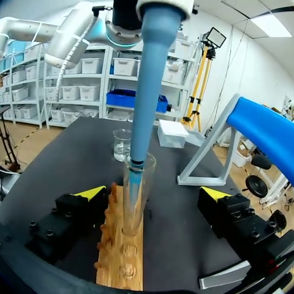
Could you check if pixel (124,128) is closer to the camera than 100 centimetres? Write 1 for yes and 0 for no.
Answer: 1
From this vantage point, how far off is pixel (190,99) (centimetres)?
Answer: 162.4
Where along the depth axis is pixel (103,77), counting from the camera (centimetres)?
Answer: 150.7
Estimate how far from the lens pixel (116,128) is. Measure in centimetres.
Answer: 58.4
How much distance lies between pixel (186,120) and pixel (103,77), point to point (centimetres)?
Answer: 128.6
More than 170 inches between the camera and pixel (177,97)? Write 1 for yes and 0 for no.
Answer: 0
